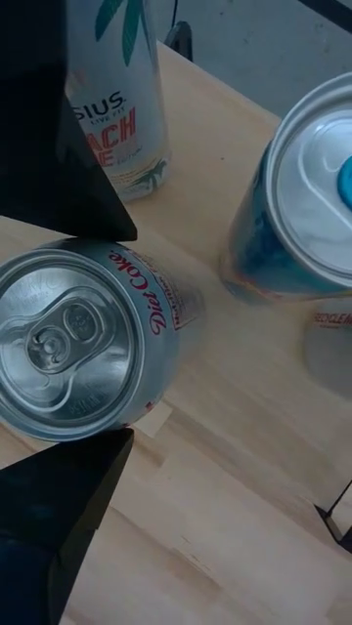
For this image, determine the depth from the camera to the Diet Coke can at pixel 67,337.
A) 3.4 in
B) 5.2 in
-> A
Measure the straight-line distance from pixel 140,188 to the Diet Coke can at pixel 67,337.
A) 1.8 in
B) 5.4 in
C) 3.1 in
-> B
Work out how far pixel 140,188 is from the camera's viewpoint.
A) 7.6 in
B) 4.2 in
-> A
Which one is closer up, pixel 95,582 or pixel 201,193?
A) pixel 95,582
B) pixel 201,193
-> B
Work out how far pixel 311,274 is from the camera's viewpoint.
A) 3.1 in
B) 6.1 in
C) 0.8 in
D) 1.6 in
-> A
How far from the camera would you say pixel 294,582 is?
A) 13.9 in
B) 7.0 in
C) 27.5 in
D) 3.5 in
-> A
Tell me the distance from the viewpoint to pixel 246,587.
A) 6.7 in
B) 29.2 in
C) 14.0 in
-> C
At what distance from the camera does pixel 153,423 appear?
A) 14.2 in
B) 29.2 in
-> A
